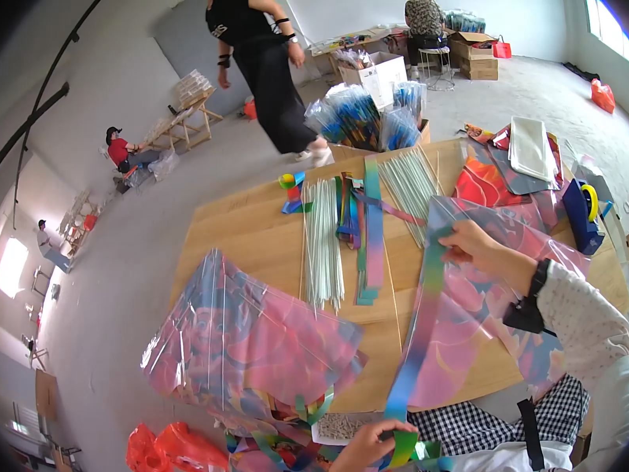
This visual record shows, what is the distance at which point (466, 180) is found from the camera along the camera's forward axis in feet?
2.00

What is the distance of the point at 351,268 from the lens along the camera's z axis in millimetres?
593

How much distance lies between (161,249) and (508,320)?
225.1 centimetres

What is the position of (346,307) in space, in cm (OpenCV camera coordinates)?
(7.3, 16.6, 54.3)

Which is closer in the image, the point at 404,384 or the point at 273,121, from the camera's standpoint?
the point at 404,384

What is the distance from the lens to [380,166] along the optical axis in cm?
75.4

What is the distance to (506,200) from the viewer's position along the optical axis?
54.1cm

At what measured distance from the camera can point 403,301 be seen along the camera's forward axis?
506mm

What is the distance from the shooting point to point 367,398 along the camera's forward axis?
1.324 ft

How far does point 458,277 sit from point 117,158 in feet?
10.28

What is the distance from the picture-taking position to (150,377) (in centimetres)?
59.1

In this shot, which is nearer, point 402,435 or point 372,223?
point 402,435

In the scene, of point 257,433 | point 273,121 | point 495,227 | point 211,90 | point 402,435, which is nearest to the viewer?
point 402,435

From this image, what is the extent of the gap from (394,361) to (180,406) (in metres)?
1.29

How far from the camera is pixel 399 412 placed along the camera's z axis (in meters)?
0.31

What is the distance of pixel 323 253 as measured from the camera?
645mm

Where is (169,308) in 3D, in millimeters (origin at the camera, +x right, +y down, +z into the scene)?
(-516, 255, 725)

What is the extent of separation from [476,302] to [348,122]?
0.88 metres

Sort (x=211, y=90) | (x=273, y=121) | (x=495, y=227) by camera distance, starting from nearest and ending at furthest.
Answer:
(x=495, y=227)
(x=273, y=121)
(x=211, y=90)

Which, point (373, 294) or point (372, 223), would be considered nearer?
point (373, 294)

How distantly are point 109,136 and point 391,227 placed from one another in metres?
2.89

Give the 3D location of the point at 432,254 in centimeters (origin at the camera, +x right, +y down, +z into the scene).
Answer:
(21.9, 3.3, 41.2)

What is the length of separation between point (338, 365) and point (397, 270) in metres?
0.26
